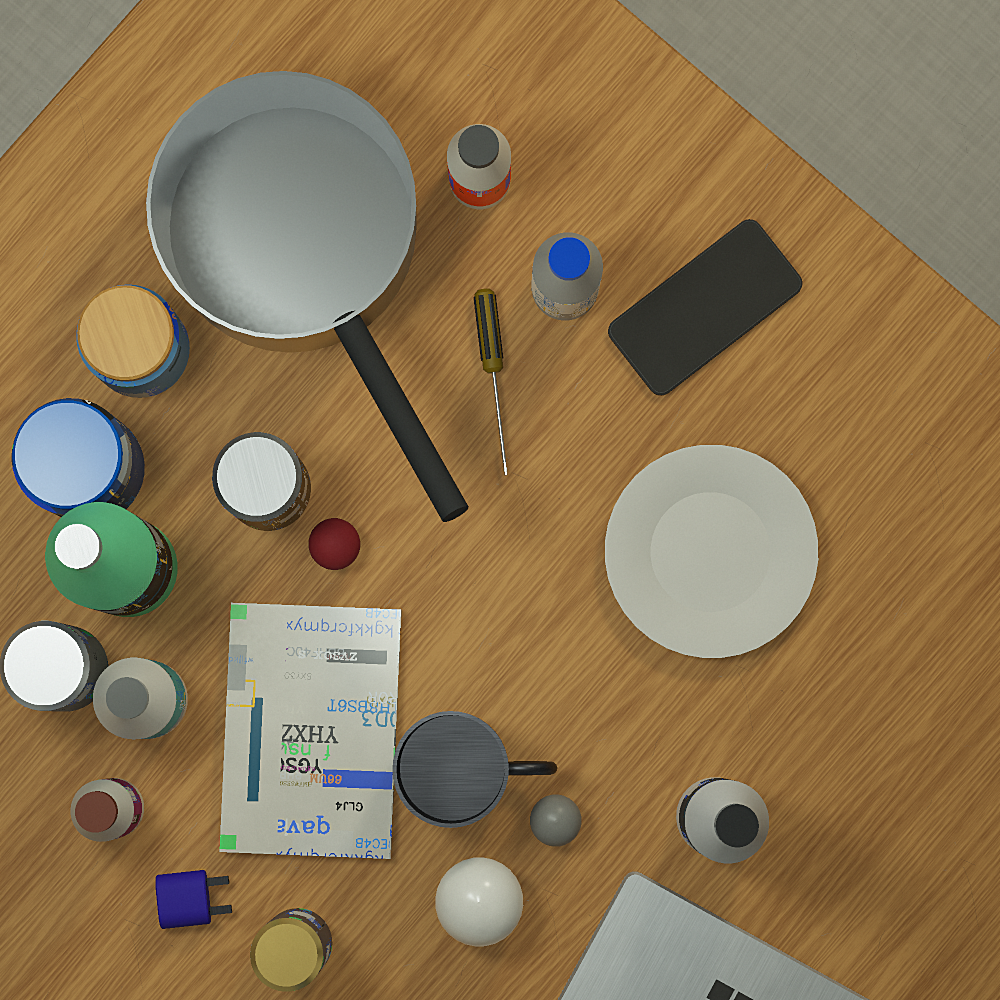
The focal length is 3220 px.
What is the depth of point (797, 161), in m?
2.506
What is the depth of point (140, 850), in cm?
246.9
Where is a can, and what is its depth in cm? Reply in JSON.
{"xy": [52, 666], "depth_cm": 235.7}
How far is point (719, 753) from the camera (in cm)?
247.4
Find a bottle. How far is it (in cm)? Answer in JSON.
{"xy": [140, 698], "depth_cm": 233.0}
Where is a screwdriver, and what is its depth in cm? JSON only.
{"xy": [490, 347], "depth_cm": 247.9}
